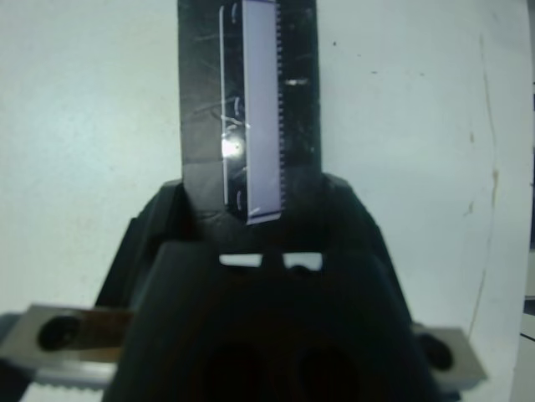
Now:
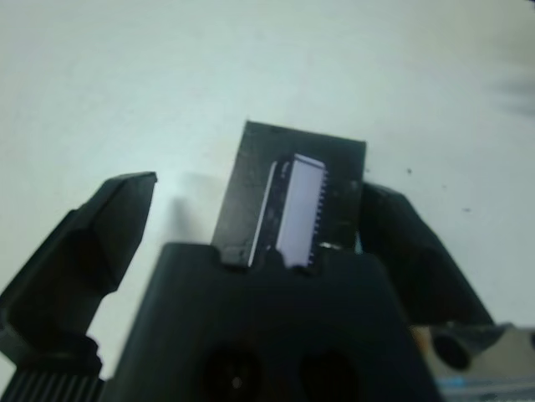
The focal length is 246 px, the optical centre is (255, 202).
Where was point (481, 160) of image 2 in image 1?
[381, 40]
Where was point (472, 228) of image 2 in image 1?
[374, 91]
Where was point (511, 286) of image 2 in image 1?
[396, 127]
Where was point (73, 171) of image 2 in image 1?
[49, 81]
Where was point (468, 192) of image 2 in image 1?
[372, 65]
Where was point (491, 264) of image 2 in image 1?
[385, 114]
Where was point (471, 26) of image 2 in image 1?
out of view
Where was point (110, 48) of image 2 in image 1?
out of view
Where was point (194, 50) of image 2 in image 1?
out of view
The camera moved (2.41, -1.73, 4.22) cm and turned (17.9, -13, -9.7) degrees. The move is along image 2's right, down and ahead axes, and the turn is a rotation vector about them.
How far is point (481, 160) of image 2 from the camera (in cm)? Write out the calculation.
Same point in image 1: (381, 40)
Lens distortion: small
Without the rotation = (381, 40) rotated by (-17.9, 13, 9.7) degrees = (459, 145)
Shift in x = 459 - 481 = -22 px
Pixels from centre = 459 - 255 = 204 px
Depth = (focal length * move right - pixels from centre * move ahead) / shift = (246 * 2.41 - 204 * 4.22) / (-22) = (592.86 - 860.88) / (-22) = -268.02 / (-22) = 12.2 cm
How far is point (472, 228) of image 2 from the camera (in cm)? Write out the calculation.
Same point in image 1: (374, 91)
Lens distortion: small
Without the rotation = (374, 91) rotated by (-17.9, 13, 9.7) degrees = (452, 192)
Shift in y = 192 - 228 = -36 px
Pixels from centre = 192 - 202 = -10 px
Depth = (focal length * move down - pixels from centre * move ahead) / shift = (246 * (-1.73) - (-10) * 4.22) / (-36) = (-425.58 - (-42.2)) / (-36) = -383.38 / (-36) = 10.6 cm
